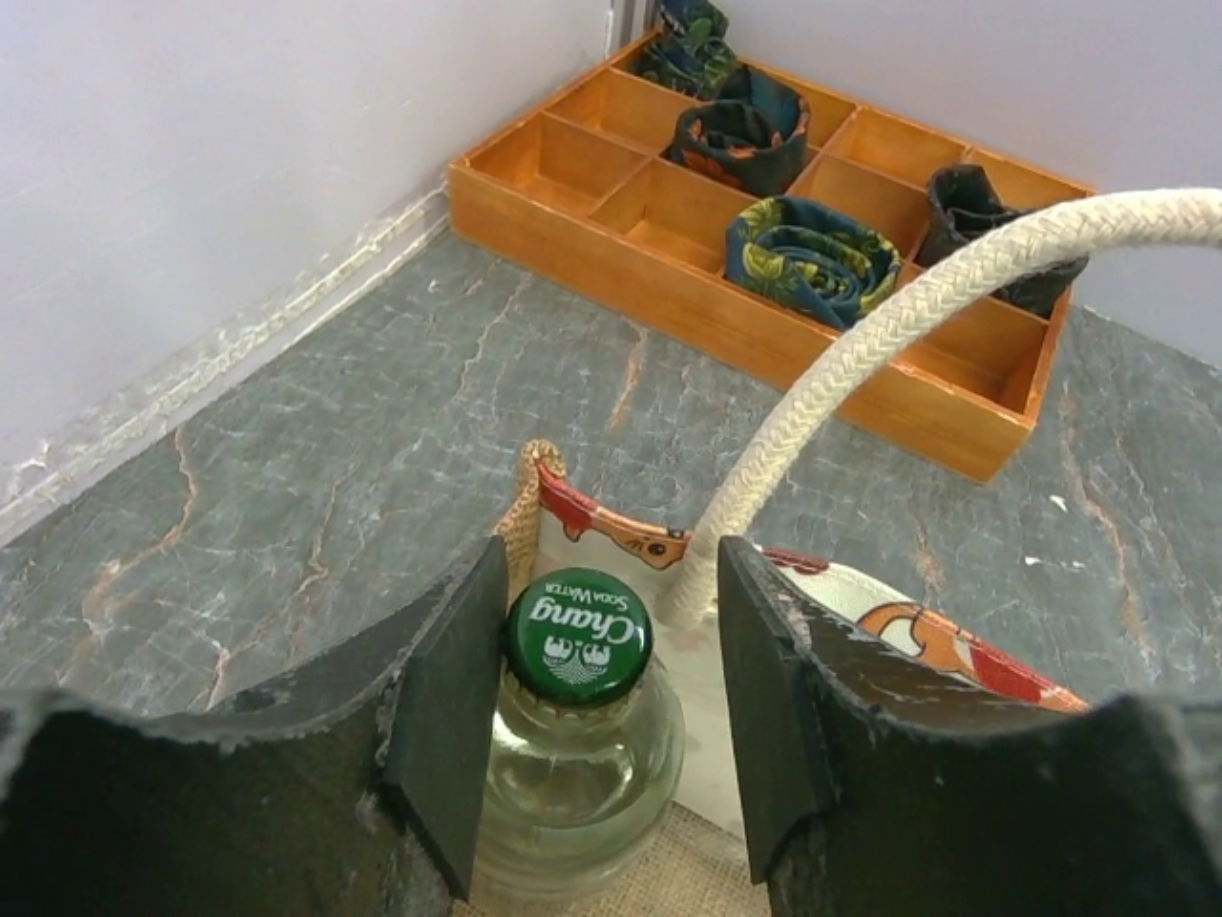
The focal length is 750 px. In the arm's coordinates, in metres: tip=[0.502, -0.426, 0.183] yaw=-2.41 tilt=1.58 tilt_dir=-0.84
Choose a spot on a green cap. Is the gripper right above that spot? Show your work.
Green cap: at (579, 640)
Going straight down, the gripper lands at: (576, 794)
Error right in the picture ≈ -0.005 m
Error up in the picture ≈ -0.021 m, ignoring height (the point only appears above the landing spot because of the viewpoint)
Picture right, in the arm's axes = (cos(yaw), sin(yaw)) = (cos(-2.41), sin(-2.41)) = (-0.744, -0.668)
Picture up, in the arm's axes = (-sin(yaw), cos(yaw)) = (0.668, -0.744)
Move = error right · picture right + error up · picture up = -0.005 · (-0.744, -0.668) + (-0.021) · (0.668, -0.744) = (-0.010, 0.019) m
Target = tip + move = (0.502, -0.426) + (-0.010, 0.019) = (0.492, -0.407) m
Length of the move = √((-0.010)² + 0.019²) = 0.021 m
Lined up (within 0.02 m)? 0.021 ≥ 0.02, so no
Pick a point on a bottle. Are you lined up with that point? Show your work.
Bottle: at (587, 725)
Going straight down, the gripper lands at: (576, 794)
Error right in the picture ≈ -0.003 m
Error up in the picture ≈ -0.028 m, ignoring height (the point only appears above the landing spot because of the viewpoint)
Picture right, in the arm's axes = (cos(yaw), sin(yaw)) = (cos(-2.41), sin(-2.41)) = (-0.744, -0.668)
Picture up, in the arm's axes = (-sin(yaw), cos(yaw)) = (0.668, -0.744)
Move = error right · picture right + error up · picture up = -0.003 · (-0.744, -0.668) + (-0.028) · (0.668, -0.744) = (-0.016, 0.023) m
Target = tip + move = (0.502, -0.426) + (-0.016, 0.023) = (0.486, -0.403) m
Length of the move = √((-0.016)² + 0.023²) = 0.028 m
Lined up (within 0.02 m)? 0.028 ≥ 0.02, so no
